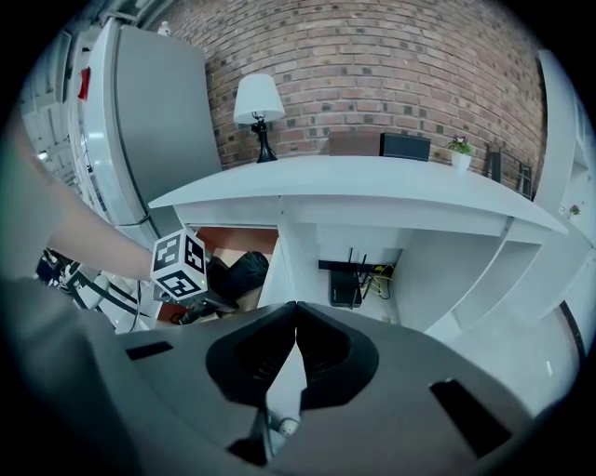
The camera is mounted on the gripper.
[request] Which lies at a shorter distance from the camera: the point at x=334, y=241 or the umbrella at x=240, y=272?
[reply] The umbrella at x=240, y=272 is closer to the camera.
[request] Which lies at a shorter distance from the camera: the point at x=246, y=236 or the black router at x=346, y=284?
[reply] The point at x=246, y=236 is closer to the camera.
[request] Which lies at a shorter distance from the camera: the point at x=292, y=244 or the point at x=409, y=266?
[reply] The point at x=292, y=244 is closer to the camera.
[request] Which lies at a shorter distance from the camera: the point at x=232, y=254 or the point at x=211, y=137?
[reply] The point at x=232, y=254 is closer to the camera.
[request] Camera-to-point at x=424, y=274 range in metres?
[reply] Maybe 0.471 m.
